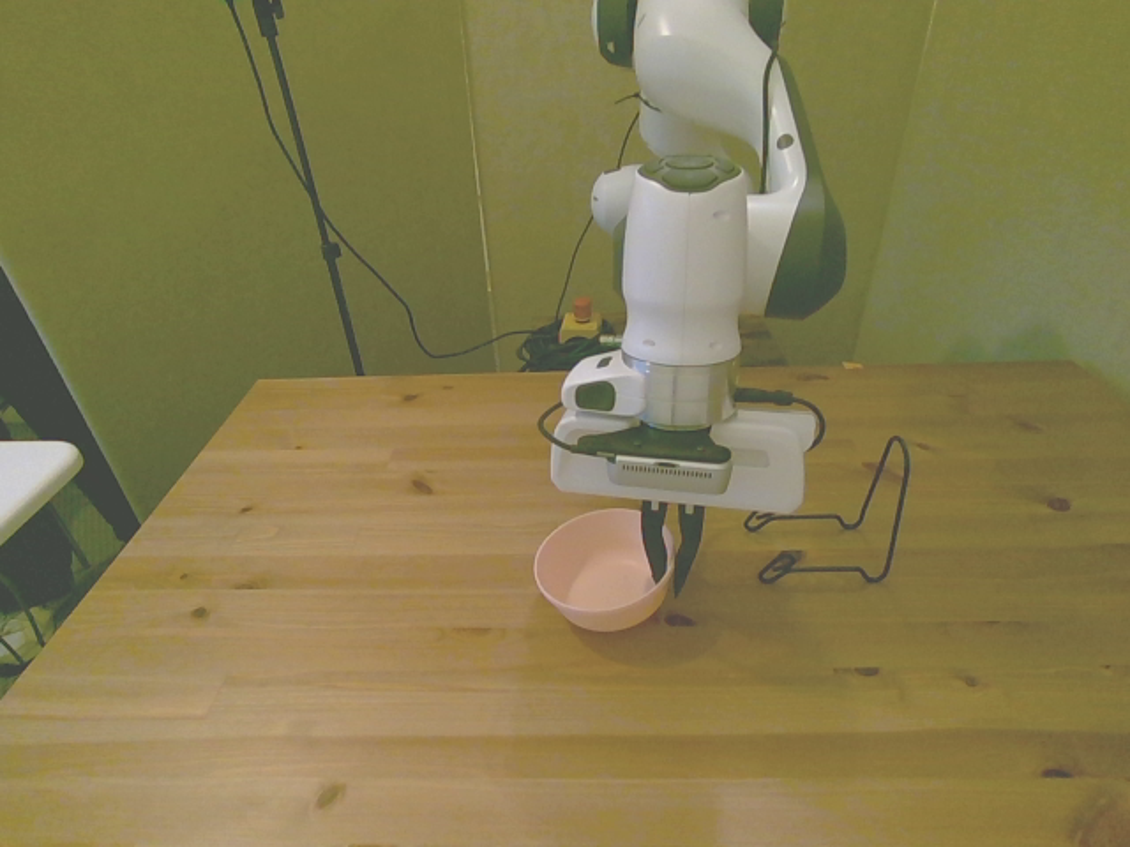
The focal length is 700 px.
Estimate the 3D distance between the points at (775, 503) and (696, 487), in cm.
6.0
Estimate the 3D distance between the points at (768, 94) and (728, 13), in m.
0.090
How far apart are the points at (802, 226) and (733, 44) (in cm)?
20.2
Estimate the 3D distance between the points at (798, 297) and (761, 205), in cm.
7.5
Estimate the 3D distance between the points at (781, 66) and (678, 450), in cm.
35.2
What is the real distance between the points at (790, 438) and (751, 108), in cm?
30.2
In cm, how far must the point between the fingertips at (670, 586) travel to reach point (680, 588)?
1.7
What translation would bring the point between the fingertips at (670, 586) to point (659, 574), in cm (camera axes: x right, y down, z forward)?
-1.1, -1.4, -1.5
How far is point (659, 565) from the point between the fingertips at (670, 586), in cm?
3.1
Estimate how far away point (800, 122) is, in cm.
57.8
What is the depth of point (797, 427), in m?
0.505
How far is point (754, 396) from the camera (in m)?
0.514
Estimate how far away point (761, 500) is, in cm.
53.1
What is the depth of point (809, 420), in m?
0.513
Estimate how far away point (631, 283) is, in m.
0.479
